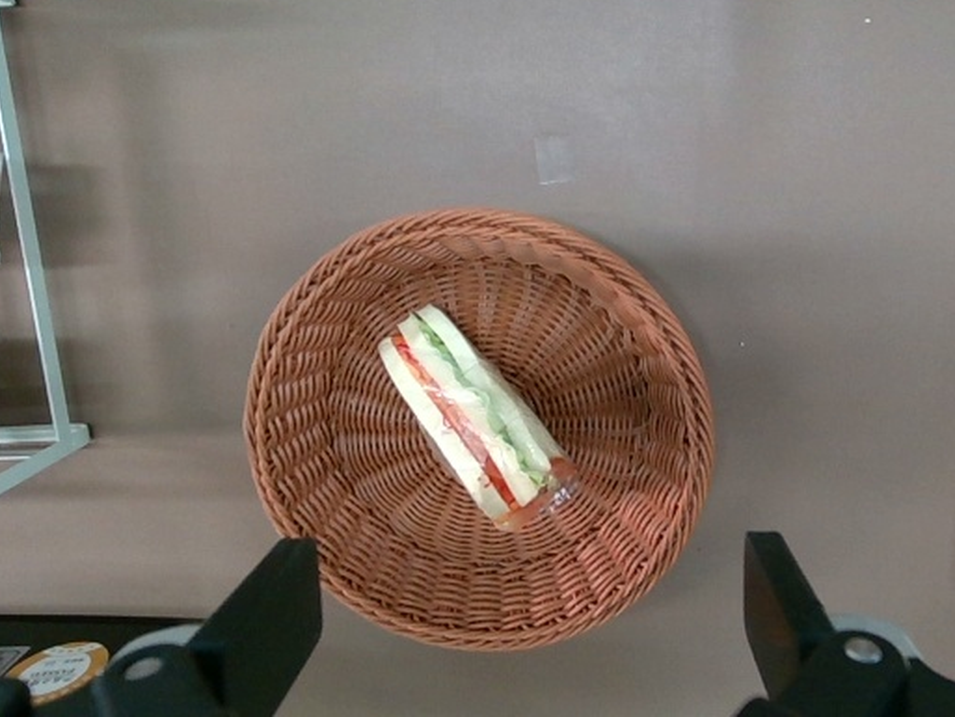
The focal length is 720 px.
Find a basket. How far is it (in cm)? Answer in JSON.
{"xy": [568, 321], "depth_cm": 48.1}
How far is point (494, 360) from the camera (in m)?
0.481
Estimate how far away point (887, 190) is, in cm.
47.3
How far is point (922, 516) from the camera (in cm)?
50.8
